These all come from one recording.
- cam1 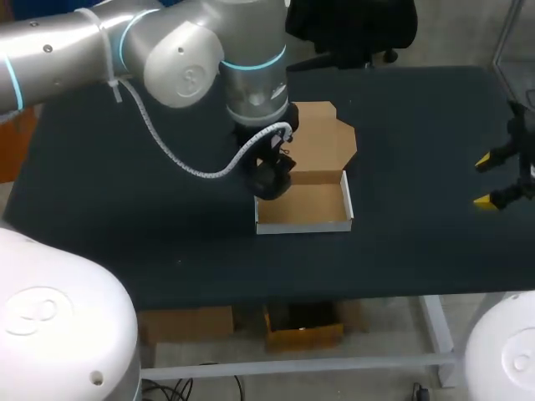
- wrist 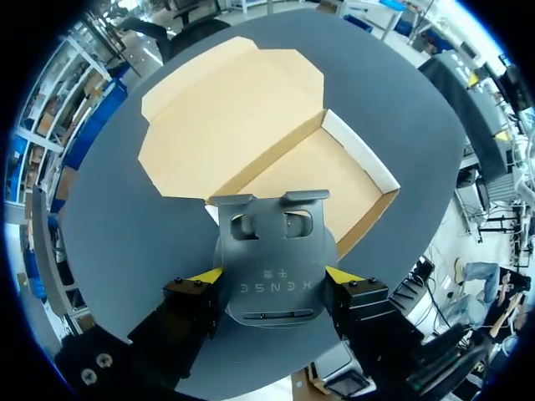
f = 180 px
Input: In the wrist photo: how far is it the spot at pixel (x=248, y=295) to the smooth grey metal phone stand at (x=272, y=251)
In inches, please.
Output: 1.3 inches
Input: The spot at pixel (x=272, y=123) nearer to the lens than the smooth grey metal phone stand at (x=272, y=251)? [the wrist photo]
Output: no
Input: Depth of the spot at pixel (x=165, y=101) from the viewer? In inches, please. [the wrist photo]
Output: 6.5 inches
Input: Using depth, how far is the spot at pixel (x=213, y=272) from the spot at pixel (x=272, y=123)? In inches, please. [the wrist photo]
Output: 6.8 inches
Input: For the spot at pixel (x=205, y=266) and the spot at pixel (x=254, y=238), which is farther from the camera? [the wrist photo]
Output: the spot at pixel (x=205, y=266)
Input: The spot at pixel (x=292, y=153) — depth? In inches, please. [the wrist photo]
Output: 9.3 inches
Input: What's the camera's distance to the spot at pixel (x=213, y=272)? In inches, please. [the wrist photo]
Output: 3.8 inches
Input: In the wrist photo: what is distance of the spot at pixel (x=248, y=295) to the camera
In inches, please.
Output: 3.8 inches
